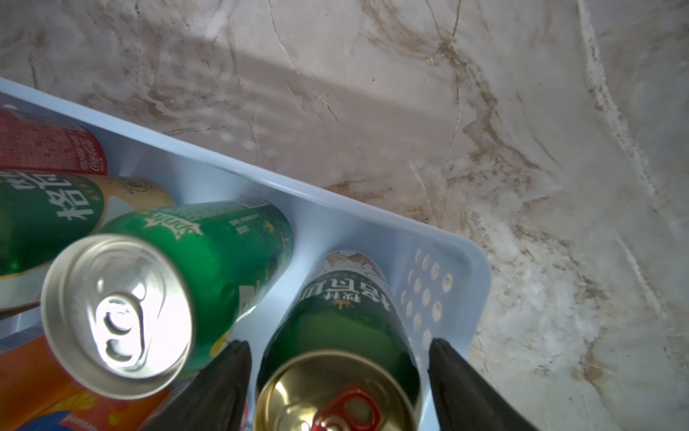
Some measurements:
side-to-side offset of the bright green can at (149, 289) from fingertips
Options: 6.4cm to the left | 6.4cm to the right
6.4cm to the left
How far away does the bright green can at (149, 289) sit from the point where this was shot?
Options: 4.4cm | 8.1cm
8.1cm
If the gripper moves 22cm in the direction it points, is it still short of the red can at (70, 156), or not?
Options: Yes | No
No
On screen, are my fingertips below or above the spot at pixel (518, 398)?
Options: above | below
above
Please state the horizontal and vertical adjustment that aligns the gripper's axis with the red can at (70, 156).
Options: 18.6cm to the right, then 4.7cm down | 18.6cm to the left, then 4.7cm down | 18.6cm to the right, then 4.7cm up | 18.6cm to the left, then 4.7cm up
18.6cm to the left, then 4.7cm up
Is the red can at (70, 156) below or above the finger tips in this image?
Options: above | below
above
